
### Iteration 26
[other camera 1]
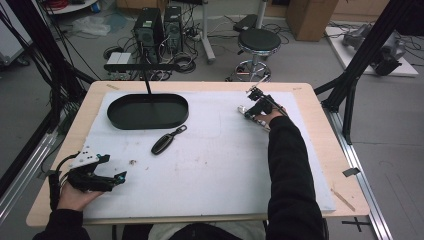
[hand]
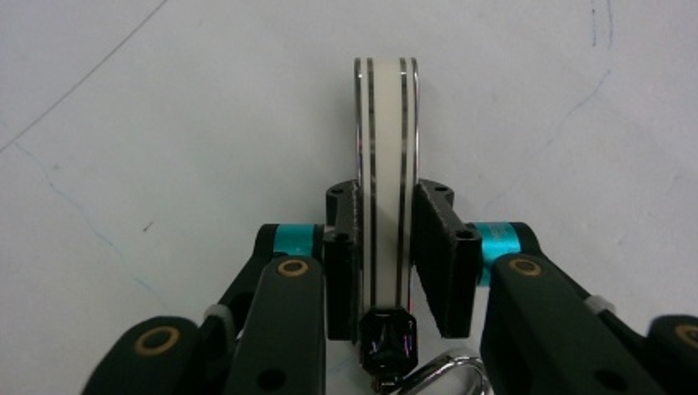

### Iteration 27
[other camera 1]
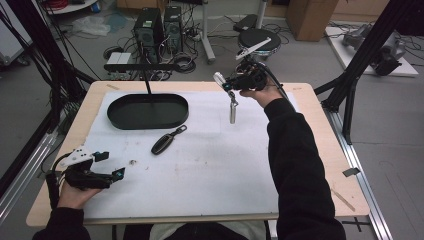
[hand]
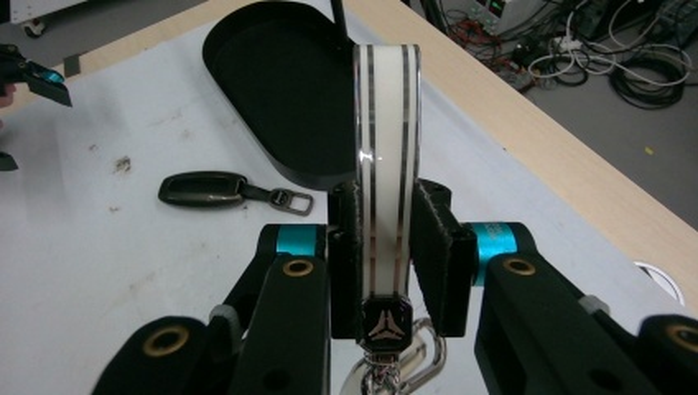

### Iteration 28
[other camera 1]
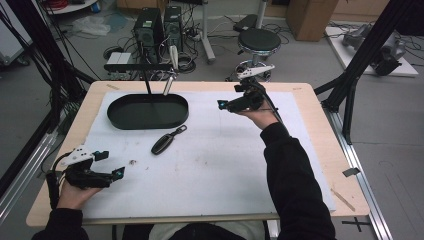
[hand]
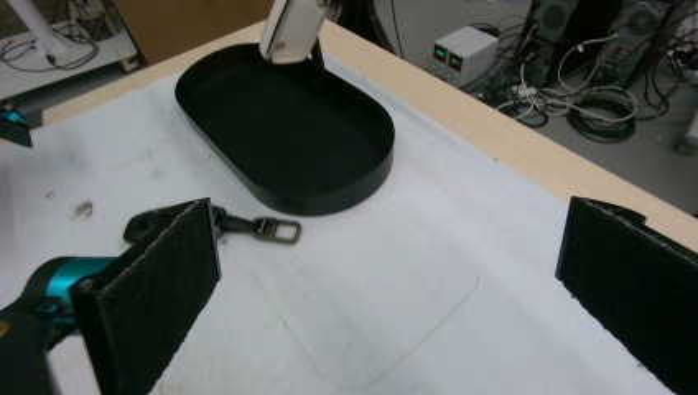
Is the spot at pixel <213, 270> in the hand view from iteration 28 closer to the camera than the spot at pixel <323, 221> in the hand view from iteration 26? Yes
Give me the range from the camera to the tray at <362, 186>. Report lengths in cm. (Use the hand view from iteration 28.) 30.4 cm
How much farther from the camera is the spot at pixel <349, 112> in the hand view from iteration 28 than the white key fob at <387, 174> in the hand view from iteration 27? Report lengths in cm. 30.3 cm
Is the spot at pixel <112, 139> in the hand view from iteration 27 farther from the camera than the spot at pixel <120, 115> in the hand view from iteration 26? Yes
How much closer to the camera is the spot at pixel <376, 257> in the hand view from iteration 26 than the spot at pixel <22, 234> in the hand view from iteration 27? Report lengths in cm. 26.6 cm
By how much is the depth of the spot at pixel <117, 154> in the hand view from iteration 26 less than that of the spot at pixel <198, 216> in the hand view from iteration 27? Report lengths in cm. 22.6 cm
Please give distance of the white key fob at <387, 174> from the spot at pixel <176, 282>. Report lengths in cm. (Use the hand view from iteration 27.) 28.3 cm
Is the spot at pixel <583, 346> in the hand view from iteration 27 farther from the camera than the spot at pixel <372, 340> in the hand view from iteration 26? No
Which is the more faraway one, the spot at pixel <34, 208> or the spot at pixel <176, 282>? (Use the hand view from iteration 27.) The spot at pixel <34, 208>
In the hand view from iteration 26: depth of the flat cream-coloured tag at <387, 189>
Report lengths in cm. 8.6 cm
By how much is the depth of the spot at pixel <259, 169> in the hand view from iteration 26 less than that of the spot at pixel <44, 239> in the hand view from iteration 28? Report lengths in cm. 21.0 cm
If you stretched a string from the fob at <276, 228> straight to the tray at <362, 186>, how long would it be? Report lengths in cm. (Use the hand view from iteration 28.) 8.1 cm
